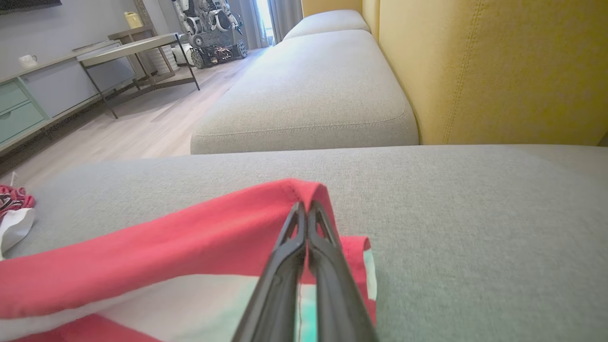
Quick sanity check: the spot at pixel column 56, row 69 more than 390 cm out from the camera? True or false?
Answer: false
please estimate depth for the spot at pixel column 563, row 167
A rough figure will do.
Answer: 26 cm or so.
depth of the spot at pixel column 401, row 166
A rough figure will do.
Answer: Around 30 cm.
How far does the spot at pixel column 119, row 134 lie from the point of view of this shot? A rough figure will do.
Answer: Maybe 164 cm.
